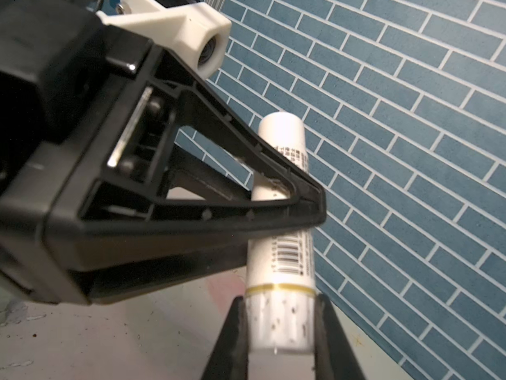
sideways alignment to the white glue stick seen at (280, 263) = right by 2mm
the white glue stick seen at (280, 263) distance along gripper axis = 5mm
